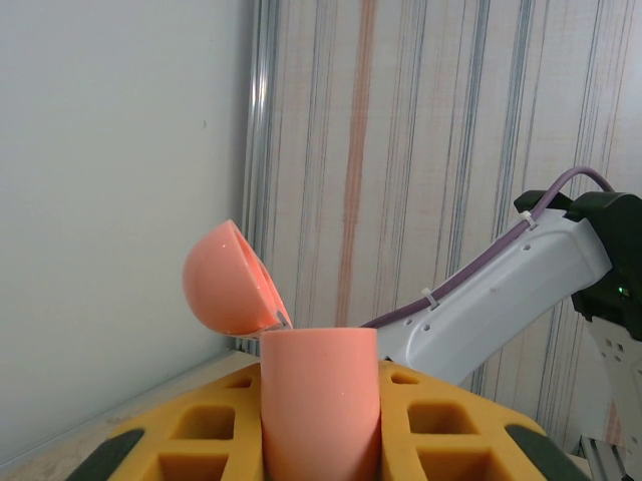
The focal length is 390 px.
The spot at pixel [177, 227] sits 84 cm from the camera.
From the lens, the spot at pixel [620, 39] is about 63 cm away.
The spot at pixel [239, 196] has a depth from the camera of 101 cm.
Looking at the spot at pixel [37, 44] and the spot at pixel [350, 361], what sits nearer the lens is the spot at pixel [350, 361].
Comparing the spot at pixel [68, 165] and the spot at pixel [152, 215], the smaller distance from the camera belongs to the spot at pixel [68, 165].
